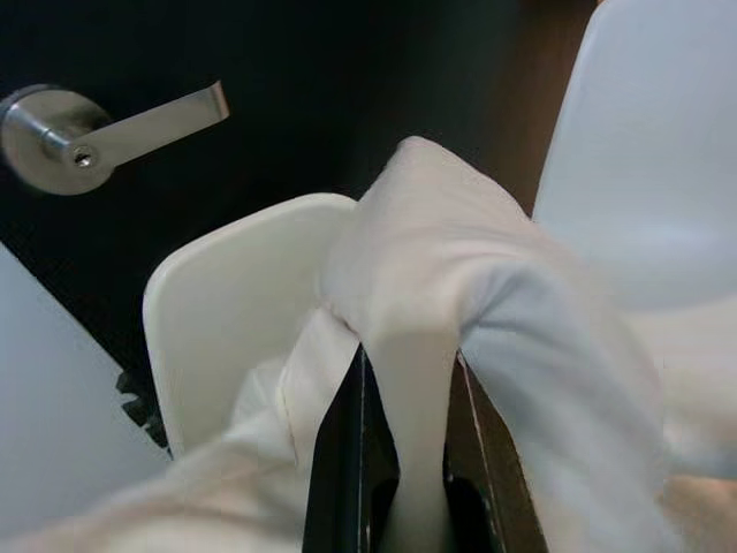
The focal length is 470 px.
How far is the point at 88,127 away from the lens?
283 mm

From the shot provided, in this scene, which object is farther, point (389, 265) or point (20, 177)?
point (20, 177)

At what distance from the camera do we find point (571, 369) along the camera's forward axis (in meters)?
0.104

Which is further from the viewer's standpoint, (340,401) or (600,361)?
(600,361)

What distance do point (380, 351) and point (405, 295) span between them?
0.039 ft

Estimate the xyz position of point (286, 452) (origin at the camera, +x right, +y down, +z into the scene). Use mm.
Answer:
(-21, 45, 118)

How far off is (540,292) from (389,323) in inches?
1.60

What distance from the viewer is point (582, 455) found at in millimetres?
106

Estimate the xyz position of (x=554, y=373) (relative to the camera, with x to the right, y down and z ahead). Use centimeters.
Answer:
(4.1, 2.2, 10.5)

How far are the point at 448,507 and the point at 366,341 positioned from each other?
0.028 meters

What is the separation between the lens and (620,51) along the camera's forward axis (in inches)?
22.96

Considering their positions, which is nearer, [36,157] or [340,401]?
[340,401]

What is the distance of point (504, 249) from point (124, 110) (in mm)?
285

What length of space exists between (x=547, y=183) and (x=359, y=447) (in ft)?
2.358

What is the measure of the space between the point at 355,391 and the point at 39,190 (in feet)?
0.983

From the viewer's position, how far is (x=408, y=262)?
0.306ft

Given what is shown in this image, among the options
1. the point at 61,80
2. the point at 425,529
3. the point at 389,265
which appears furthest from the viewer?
the point at 61,80

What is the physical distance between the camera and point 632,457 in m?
0.106

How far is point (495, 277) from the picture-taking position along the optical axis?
9.8 cm

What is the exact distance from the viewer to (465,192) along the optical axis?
0.471 ft

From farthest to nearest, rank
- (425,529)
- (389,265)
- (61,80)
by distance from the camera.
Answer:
(61,80), (389,265), (425,529)

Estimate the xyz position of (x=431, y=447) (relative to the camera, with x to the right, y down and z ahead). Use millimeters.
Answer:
(9, 26, 70)

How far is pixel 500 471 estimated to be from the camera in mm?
67
